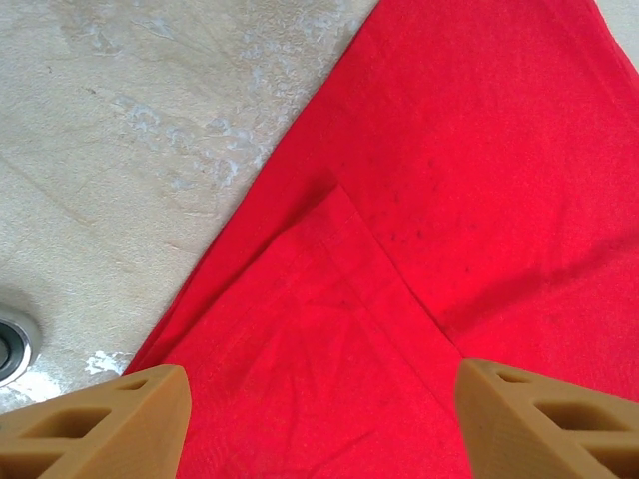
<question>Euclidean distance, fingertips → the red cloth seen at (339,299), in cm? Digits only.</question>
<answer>9.4</answer>
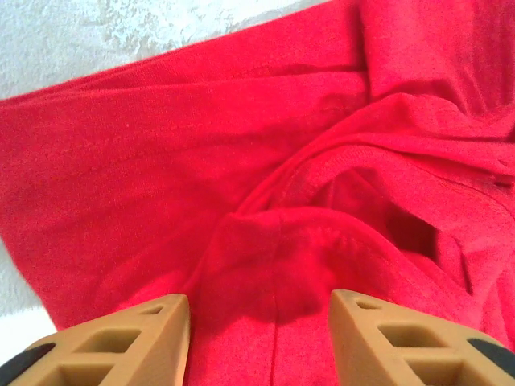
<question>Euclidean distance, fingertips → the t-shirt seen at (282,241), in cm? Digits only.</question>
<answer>2.1</answer>
